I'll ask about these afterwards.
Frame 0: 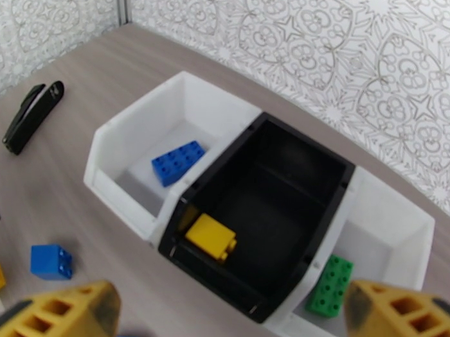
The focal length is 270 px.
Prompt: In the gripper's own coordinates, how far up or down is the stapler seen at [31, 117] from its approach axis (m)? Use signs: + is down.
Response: -0.006

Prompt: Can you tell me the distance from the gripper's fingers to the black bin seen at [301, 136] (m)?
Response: 0.218

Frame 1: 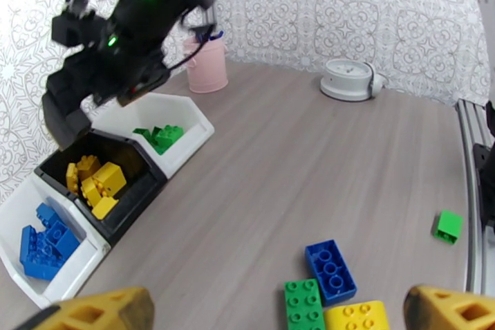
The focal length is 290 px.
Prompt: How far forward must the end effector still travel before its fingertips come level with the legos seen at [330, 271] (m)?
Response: 0.135

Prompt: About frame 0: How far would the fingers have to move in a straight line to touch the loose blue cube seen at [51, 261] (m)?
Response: 0.229

